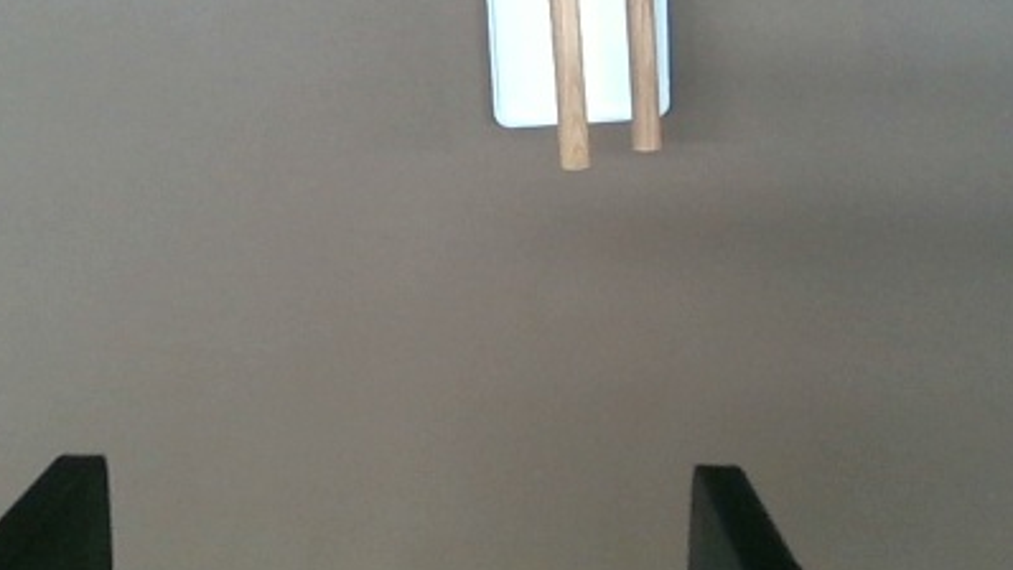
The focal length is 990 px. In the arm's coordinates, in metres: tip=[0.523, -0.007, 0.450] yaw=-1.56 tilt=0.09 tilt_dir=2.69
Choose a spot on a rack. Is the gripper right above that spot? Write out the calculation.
Rack: pixel (523, 24)
Going straight down, the gripper lands at: (475, 128)
Gap right in the image ≈ 0.030 m
Gap up in the image ≈ 0.065 m
Image right, in the arm's axes = (cos(yaw), sin(yaw)) = (cos(-1.56), sin(-1.56)) = (0.011, -1.000)
Image up, in the arm's axes = (-sin(yaw), cos(yaw)) = (1.000, 0.011)
Move = gap right * image right + gap up * image up = 0.030 * (0.011, -1.000) + 0.065 * (1.000, 0.011) = (0.065, -0.029) m
Target = tip + move = (0.523, -0.007) + (0.065, -0.029) = (0.588, -0.036) m
Length of the move = sqrt(0.065^2 + (-0.029)^2) = 0.071 m
Lined up (within 0.02 m)? 0.071 >= 0.02, so no
